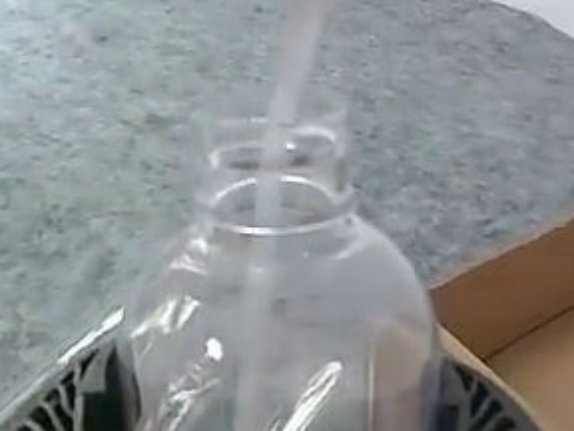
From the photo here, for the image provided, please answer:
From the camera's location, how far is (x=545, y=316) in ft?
1.165

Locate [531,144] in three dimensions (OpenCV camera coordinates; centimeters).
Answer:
(13.4, -3.9, 49.0)

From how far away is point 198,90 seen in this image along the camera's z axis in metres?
0.485

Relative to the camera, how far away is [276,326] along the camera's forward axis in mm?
115

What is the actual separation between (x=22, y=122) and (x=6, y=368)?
15.9 centimetres

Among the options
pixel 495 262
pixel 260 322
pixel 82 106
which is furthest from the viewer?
pixel 82 106

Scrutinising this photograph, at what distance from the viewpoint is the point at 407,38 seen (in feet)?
1.863

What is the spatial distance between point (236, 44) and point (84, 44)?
0.288ft

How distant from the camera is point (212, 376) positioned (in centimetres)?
11.8

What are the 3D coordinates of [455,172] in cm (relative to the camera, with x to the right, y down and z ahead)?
(8.7, -2.2, 46.0)

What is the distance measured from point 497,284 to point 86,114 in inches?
9.06

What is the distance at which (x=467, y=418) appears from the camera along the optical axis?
114 millimetres

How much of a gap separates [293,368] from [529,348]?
252 mm

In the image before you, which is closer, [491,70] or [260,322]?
[260,322]

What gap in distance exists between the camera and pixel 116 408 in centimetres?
12.2

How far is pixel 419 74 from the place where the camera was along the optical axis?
0.535 meters

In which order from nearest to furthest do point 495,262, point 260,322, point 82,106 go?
point 260,322 → point 495,262 → point 82,106

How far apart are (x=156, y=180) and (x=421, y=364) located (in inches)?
12.16

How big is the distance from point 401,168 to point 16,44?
22.2cm

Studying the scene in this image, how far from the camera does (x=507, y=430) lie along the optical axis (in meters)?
0.111

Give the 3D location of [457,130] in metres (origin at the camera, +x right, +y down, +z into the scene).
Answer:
(0.094, -0.047, 0.492)
